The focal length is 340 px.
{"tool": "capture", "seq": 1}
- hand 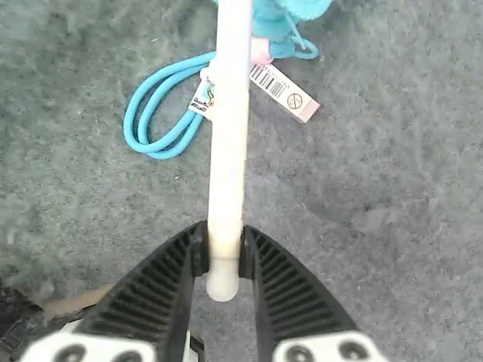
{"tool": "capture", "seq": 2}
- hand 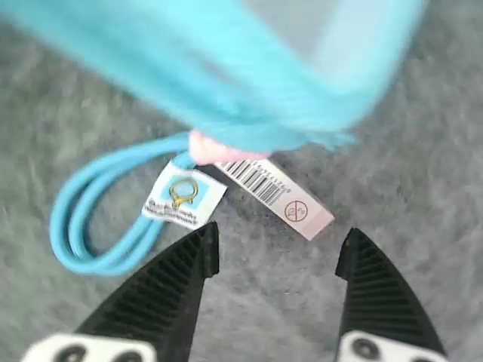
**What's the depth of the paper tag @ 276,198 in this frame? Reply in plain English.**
Estimated at 5.7 inches.

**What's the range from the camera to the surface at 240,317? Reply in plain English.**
About 7.0 inches.

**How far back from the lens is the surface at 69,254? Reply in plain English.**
That's 6.2 inches.

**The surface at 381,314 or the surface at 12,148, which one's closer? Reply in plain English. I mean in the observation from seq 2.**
Closer: the surface at 381,314

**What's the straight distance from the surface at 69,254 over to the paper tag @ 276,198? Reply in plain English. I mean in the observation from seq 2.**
roughly 3.9 inches

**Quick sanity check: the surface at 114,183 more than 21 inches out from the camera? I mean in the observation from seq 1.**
no

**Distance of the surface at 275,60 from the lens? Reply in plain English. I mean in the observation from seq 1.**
About 9.1 inches.

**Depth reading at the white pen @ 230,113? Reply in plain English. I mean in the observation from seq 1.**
4.9 inches, roughly.

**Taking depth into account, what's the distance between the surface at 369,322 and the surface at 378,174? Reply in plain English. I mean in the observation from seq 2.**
Somewhere around 3.6 inches.

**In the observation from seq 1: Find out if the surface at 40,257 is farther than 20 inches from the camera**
no

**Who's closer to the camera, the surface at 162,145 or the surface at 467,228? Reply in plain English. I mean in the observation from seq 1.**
The surface at 162,145, I think.

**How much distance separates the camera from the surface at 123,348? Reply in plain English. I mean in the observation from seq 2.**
It's about 2.9 inches away.

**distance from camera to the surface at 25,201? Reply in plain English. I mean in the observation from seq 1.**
The camera is 8.8 inches from the surface at 25,201.

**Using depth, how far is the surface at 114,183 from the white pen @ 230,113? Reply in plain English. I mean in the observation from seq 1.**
About 5.4 inches apart.

